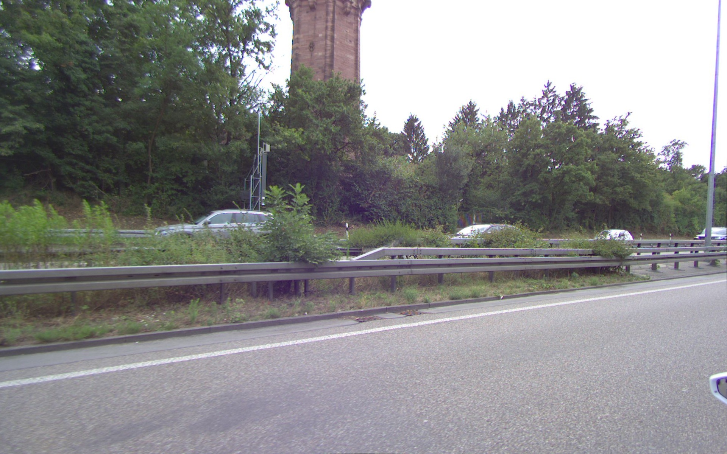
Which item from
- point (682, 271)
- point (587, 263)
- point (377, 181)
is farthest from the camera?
point (377, 181)

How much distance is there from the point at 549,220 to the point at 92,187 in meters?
39.9

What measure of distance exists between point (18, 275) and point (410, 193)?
2600cm

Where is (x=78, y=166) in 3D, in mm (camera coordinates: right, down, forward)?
(-15285, -3243, 19778)

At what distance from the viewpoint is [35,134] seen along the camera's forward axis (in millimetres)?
18202

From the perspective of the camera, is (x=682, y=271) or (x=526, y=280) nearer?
(x=526, y=280)

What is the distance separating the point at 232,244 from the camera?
689cm

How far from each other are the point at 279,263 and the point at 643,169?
49.9 meters

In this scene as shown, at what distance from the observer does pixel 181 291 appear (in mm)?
6188

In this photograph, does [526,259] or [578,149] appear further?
[578,149]

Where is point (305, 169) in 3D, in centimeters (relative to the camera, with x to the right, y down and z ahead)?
(-411, -392, 2534)

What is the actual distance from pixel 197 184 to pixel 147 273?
16.8 metres

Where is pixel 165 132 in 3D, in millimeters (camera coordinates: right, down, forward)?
(-11853, -5518, 21985)

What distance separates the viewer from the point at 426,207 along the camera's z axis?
3003 centimetres

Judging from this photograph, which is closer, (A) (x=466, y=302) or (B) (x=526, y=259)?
(A) (x=466, y=302)

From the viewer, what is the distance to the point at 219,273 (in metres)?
5.90

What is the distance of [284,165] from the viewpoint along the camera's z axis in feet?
87.8

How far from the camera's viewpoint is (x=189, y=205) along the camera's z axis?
71.9 feet

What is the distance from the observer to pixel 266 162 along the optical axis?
24.9 m

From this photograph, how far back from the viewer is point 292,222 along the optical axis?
21.7 ft

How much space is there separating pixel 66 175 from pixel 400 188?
20.8m

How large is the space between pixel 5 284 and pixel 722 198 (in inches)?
3927

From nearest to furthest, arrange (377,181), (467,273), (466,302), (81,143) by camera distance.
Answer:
(466,302) → (467,273) → (81,143) → (377,181)
